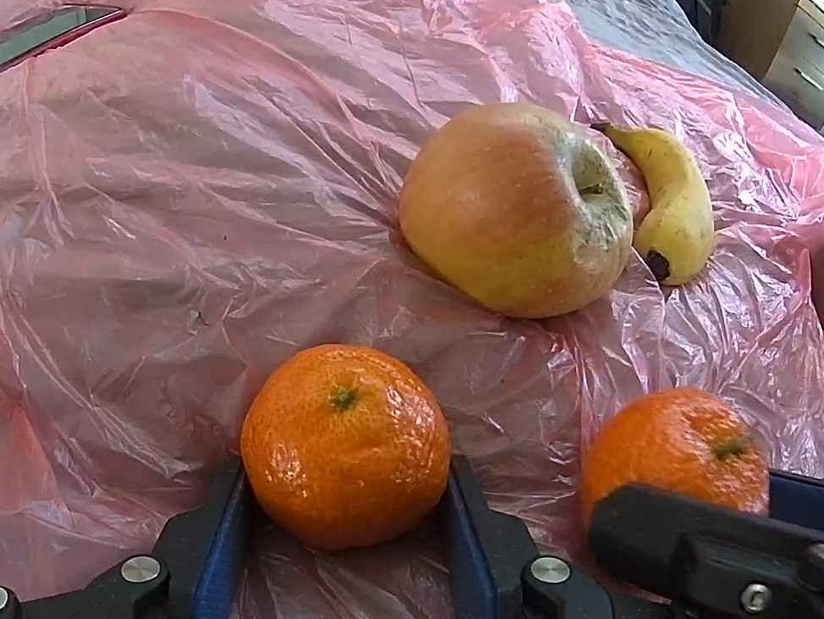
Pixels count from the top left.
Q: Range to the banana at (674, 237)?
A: I'd estimate 16.3 cm.
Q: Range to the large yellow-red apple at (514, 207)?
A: I'd estimate 12.8 cm.
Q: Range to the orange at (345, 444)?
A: I'd estimate 9.5 cm.
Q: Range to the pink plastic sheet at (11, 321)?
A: I'd estimate 10.9 cm.
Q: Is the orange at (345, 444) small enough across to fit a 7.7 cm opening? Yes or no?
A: Yes.
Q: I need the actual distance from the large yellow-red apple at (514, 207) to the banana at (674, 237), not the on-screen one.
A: I'd say 8.7 cm.
